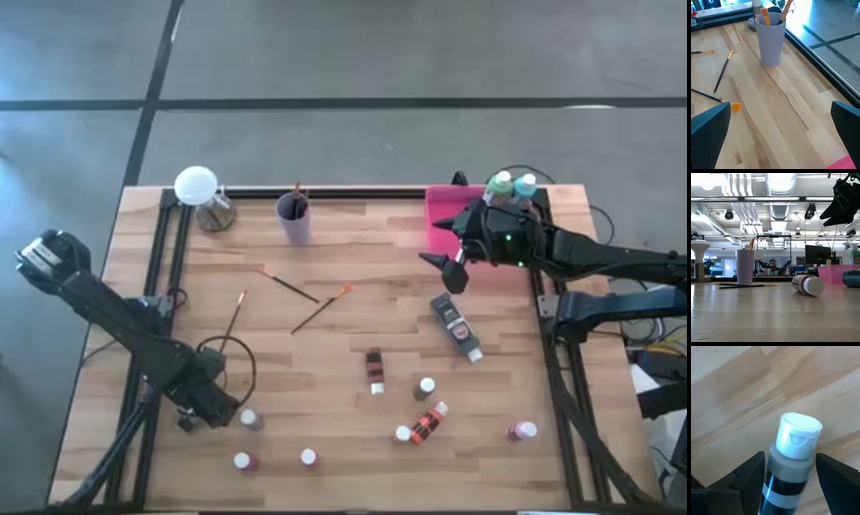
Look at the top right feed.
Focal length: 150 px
the spot at pixel [748, 125] depth (from camera) (m):
0.32
the lilac cup seen at [770, 39] depth (from camera) (m):
0.37
the spot at pixel [719, 150] depth (from camera) (m):
0.09
the spot at pixel [840, 17] depth (from camera) (m):
2.55
the spot at pixel [849, 125] depth (from camera) (m):
0.09
the spot at pixel [811, 22] depth (from camera) (m):
2.44
depth of the spot at pixel [851, 14] (m):
2.65
